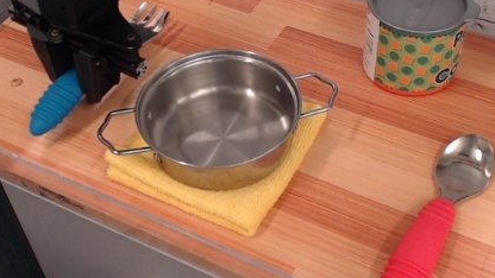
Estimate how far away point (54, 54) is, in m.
0.463
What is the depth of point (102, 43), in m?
0.438
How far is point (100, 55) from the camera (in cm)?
43.9
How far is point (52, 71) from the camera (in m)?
0.473
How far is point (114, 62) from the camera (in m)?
0.443
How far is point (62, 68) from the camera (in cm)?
47.8
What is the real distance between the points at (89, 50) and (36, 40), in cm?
4.1
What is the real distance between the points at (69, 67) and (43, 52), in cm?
2.8
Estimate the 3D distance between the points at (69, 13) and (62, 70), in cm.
7.1
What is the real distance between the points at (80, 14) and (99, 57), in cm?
2.9
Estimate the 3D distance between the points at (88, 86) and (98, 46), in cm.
3.4
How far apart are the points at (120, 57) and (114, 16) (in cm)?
2.5
